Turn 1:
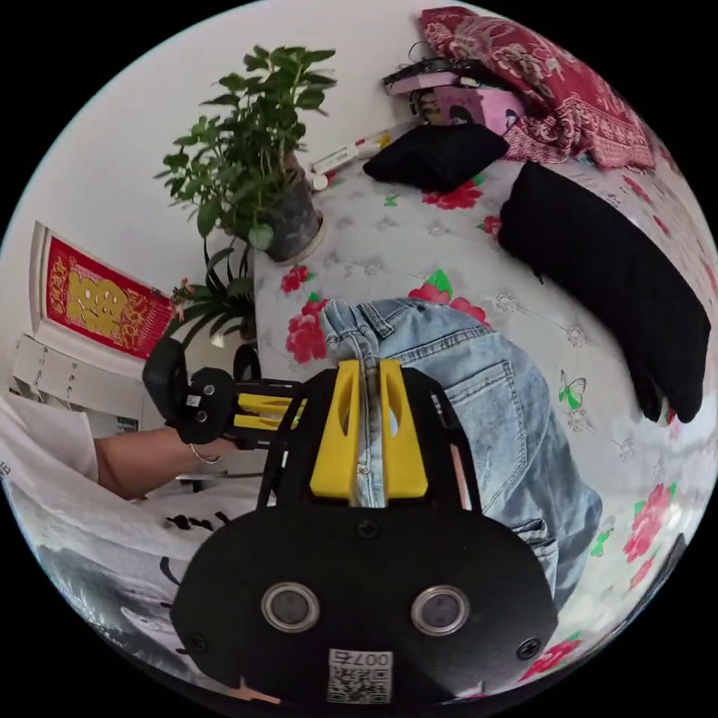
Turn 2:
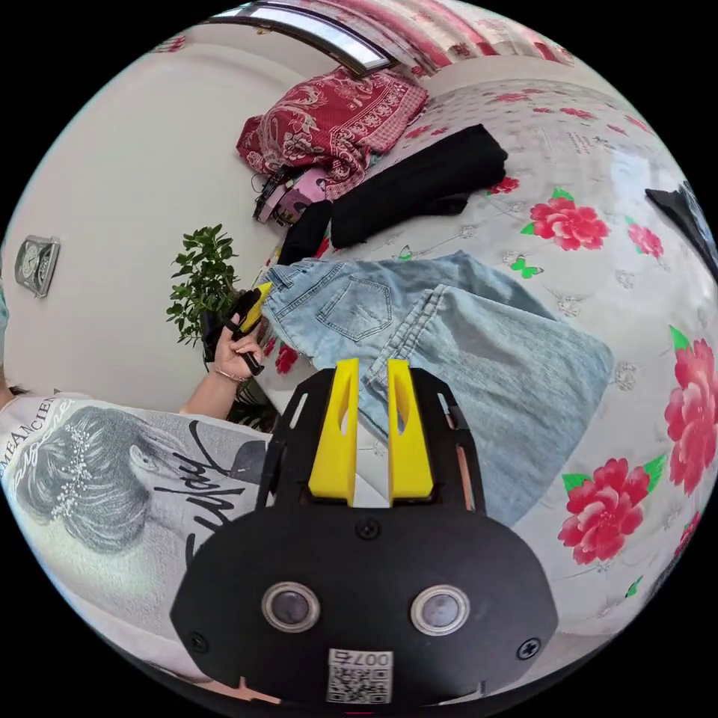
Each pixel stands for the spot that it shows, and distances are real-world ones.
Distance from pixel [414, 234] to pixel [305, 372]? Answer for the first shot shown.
The distance is about 0.414 metres.
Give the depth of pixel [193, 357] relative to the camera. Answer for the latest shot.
I'd say 1.142 metres.
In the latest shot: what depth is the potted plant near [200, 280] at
I'd estimate 0.717 metres.
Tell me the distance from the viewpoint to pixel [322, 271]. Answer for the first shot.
Roughly 0.518 metres.
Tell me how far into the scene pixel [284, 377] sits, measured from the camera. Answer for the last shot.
Roughly 0.747 metres from the viewpoint.
